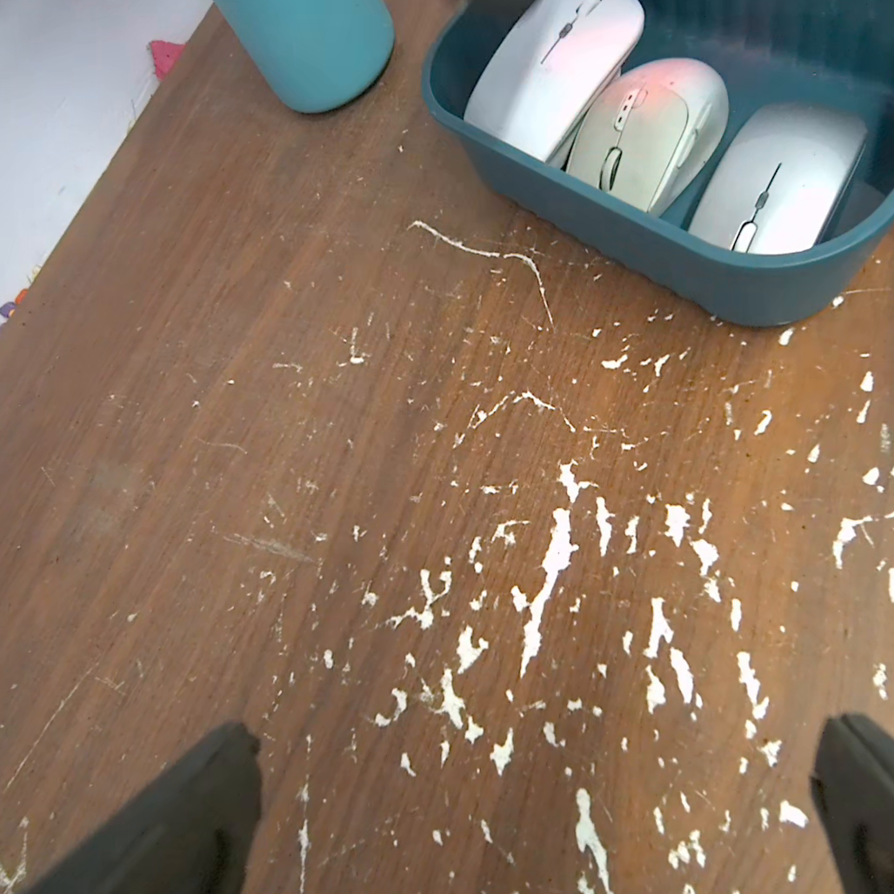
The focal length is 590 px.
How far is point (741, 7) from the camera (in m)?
0.315
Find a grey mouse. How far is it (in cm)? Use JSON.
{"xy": [771, 198], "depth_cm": 26.3}
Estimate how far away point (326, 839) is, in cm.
24.5
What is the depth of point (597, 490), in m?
0.265
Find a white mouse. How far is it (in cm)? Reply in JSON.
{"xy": [562, 53], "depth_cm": 29.9}
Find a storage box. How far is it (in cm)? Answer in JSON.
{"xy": [852, 17], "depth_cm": 28.0}
